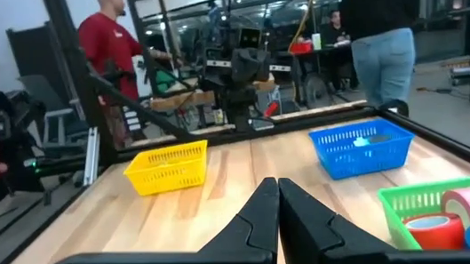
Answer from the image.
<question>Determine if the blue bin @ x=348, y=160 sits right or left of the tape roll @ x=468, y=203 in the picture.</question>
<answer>Left</answer>
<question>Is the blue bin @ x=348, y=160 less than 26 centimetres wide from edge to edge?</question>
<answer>Yes</answer>
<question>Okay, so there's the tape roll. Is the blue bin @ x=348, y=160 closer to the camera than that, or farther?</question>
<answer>Farther</answer>
